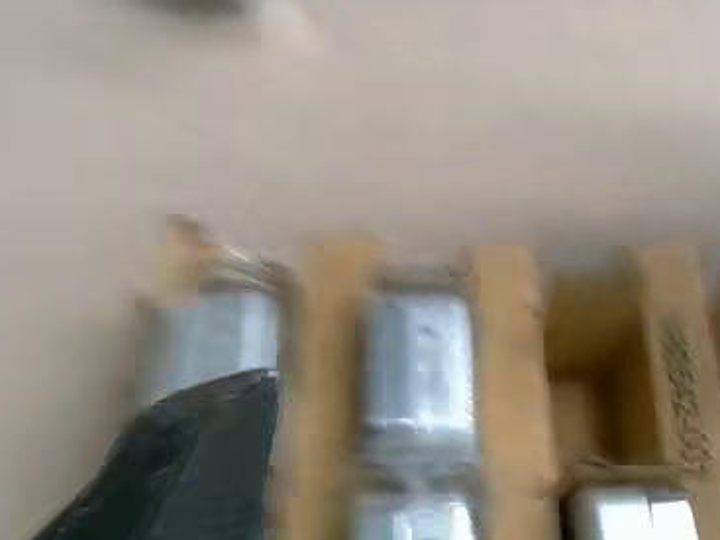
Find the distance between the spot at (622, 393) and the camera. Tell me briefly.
About 0.20 metres.
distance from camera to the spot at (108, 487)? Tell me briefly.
Its depth is about 0.07 metres.
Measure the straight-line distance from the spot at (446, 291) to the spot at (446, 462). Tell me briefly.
Roughly 0.04 metres.
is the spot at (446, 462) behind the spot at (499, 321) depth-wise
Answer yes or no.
no
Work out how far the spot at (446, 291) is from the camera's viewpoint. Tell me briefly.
The depth is 0.19 metres.
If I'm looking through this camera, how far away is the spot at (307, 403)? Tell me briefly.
Depth: 0.18 metres.
